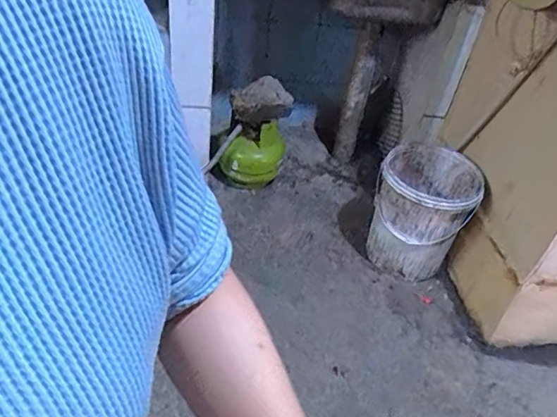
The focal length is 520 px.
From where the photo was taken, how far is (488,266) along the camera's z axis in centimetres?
157.1

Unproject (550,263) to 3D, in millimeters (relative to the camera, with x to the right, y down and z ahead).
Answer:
(724, 147, 1378)

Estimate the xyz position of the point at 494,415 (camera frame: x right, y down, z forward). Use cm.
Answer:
(58.3, 55.8, 139.6)

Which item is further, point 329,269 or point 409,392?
point 329,269

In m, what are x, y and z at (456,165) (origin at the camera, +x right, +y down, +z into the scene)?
(0.592, -0.144, 1.722)

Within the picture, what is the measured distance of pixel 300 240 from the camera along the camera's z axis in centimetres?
191.3

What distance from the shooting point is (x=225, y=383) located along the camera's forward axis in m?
0.342

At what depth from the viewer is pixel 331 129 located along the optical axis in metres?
2.340

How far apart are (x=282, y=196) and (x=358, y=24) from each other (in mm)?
710

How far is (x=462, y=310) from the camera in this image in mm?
1652

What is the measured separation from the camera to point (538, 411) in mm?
1402

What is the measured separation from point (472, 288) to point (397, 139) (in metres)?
0.726

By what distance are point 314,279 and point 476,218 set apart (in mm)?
562

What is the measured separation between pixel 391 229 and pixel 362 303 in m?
0.253

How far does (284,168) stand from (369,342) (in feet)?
3.058

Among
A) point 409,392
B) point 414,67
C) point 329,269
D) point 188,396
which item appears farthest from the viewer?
point 414,67

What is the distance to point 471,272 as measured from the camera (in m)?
1.660

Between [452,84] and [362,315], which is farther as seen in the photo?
[452,84]

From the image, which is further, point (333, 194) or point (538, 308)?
point (333, 194)

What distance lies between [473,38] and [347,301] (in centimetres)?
93.7

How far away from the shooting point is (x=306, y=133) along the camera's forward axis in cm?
232.5

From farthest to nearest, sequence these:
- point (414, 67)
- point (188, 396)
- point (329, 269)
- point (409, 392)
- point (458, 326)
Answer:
point (414, 67)
point (329, 269)
point (458, 326)
point (409, 392)
point (188, 396)

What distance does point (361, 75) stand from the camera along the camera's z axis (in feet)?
6.494
